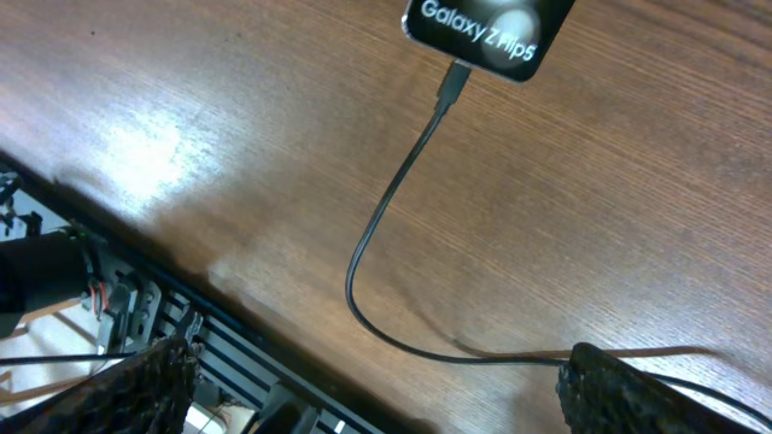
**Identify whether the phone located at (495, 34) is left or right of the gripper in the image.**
right

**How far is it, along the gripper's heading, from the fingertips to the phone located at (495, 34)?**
11 centimetres

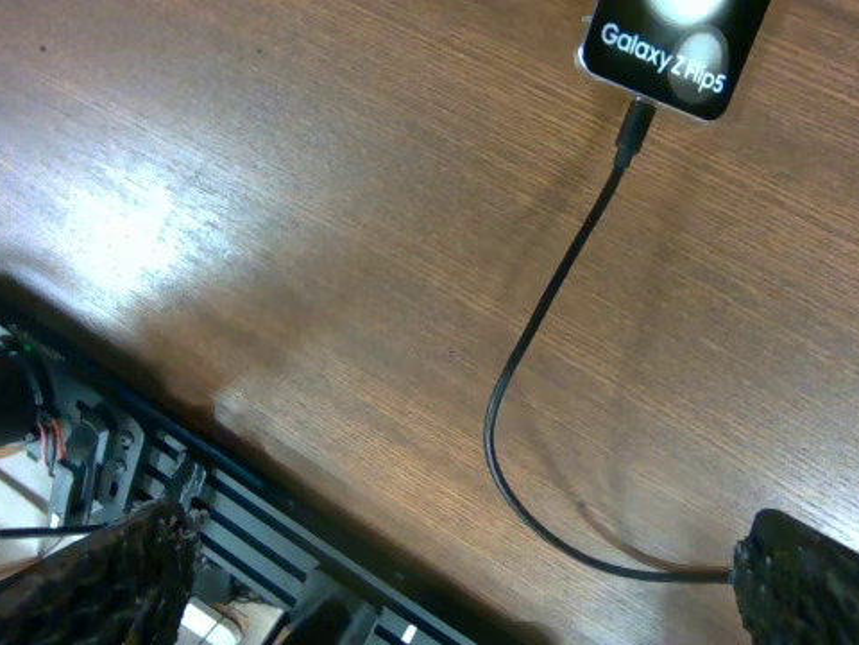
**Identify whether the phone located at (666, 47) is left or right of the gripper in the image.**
right

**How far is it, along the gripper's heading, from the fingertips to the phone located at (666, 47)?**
17 centimetres

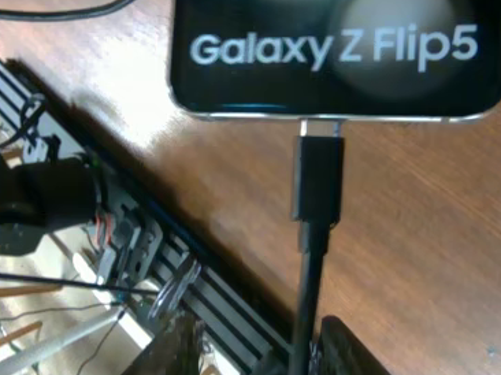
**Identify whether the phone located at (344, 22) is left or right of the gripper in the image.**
right

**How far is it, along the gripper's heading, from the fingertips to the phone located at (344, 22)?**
2 centimetres

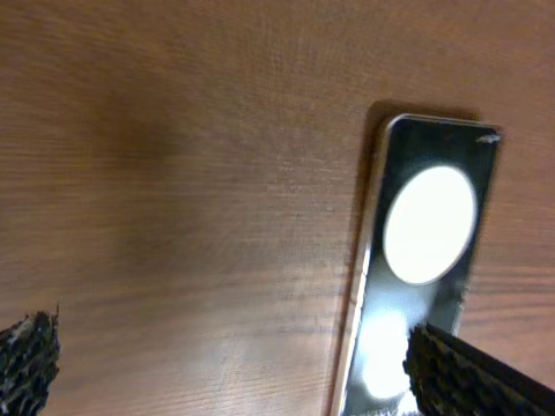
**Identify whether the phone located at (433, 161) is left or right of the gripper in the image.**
right

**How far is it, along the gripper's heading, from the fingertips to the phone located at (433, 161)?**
9 centimetres

